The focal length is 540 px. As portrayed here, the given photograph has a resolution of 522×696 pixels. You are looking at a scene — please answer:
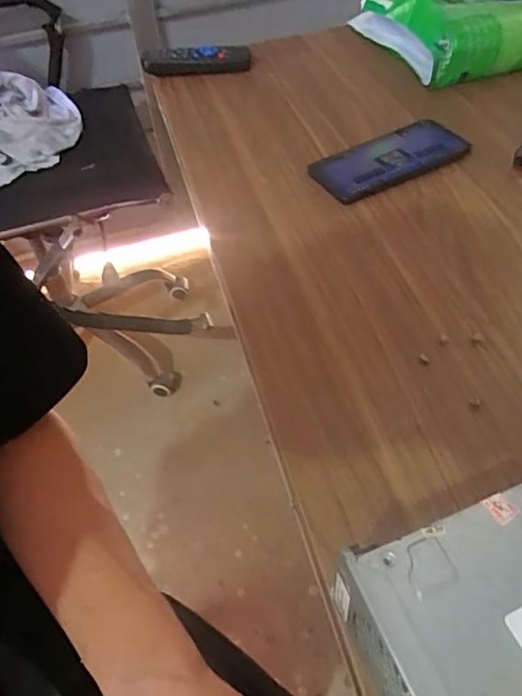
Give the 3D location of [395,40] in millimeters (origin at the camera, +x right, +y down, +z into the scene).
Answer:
(172, -395, 698)

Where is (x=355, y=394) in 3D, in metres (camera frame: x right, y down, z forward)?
(0.067, 0.033, 0.385)

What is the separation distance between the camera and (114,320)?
3.451ft

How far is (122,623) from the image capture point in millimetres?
302

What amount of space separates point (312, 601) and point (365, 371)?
28.20 inches

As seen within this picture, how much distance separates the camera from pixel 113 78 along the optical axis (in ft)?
3.99

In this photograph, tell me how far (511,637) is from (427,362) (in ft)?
0.72

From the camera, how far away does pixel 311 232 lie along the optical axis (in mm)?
491

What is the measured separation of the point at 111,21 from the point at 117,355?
696mm

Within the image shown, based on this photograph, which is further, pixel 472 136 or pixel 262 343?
pixel 472 136

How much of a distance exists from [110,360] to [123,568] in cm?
97.1

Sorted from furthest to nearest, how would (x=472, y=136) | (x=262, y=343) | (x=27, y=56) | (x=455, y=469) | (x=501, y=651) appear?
(x=27, y=56)
(x=472, y=136)
(x=262, y=343)
(x=455, y=469)
(x=501, y=651)

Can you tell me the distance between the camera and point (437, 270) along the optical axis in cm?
45.4

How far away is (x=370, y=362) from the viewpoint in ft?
1.32

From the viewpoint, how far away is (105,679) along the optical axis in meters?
0.30

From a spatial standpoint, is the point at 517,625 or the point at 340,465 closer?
the point at 517,625

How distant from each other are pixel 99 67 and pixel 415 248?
3.390 feet

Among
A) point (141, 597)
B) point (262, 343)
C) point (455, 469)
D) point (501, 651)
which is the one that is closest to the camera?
point (501, 651)

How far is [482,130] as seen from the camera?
0.58 metres

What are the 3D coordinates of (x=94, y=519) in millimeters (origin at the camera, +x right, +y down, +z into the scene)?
(-107, 110, 349)

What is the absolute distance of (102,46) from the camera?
1.16 meters

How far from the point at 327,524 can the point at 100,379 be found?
1015 mm
